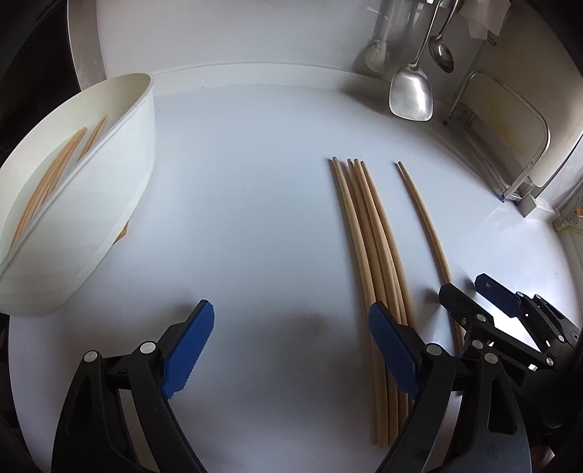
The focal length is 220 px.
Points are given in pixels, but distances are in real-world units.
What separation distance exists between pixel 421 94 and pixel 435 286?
0.300 meters

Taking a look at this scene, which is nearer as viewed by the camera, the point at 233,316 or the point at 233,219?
the point at 233,316

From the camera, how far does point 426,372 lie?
61 mm

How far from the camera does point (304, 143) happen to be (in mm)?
217

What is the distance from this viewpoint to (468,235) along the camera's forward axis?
0.185m

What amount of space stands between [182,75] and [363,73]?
309mm

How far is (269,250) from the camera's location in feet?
0.490

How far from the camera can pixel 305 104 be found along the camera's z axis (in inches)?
10.61

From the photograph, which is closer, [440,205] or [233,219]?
[233,219]

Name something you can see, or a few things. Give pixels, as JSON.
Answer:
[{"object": "white oval plastic tub", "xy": [84, 204]}]

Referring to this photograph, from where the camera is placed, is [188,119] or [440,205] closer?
[440,205]

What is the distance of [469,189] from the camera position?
23.1cm

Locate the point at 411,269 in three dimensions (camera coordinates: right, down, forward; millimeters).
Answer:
(93, 20, 155)

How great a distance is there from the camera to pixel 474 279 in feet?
0.518

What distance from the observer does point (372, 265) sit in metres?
0.150

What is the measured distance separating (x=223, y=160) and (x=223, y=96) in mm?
163

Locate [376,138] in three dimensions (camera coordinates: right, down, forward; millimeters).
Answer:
(106, -132, 246)

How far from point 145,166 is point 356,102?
323 mm
